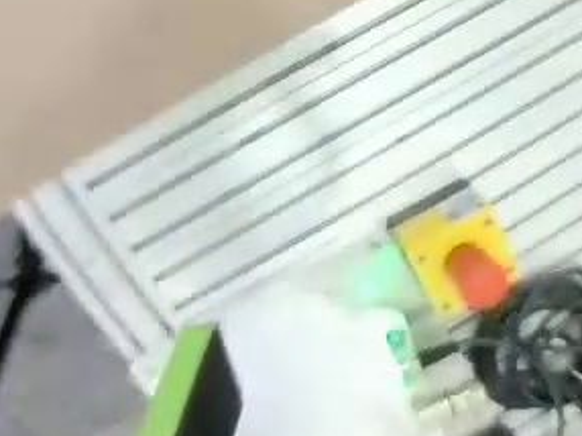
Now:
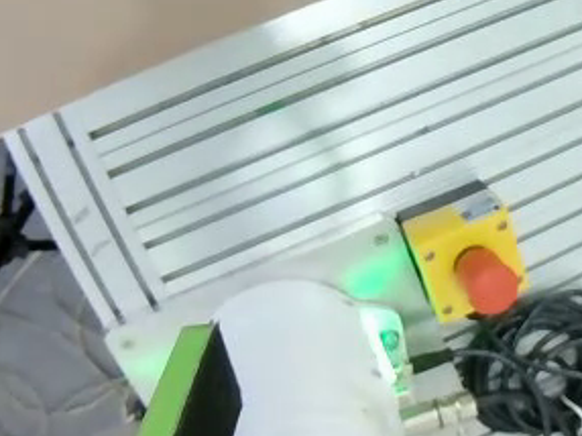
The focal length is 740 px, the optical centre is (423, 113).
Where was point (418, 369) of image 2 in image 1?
[426, 362]
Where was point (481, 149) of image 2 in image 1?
[462, 147]
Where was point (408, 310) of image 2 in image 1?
[411, 307]
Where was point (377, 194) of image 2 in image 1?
[367, 203]
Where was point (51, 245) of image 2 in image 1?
hidden
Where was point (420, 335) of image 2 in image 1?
[425, 329]
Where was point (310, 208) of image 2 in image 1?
[305, 224]
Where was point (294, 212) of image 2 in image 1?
[290, 230]
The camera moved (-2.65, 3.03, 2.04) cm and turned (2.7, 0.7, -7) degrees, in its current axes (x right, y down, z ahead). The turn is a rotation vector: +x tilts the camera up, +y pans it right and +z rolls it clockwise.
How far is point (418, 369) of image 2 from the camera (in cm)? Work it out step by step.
Same point in image 1: (426, 362)
Lens distortion: too large to triangulate
Depth by eye ≈ 54.0 cm
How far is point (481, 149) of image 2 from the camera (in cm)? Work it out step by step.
Same point in image 1: (462, 147)
Lens distortion: small
With the camera's turn undone = (462, 147) rotated by (-2.7, -0.7, 7) degrees = (447, 186)
Parallax in y = 186 - 149 = 37 px
Pixels from centre = 186 - 113 = 73 px
Depth = (focal length × move down - pixels from centre × move ahead) / parallax = (740 × 3.03 - 73 × 2.04) / 37 = (2242.2 - 148.92) / 37 = 2093.28 / 37 = 56.6 cm
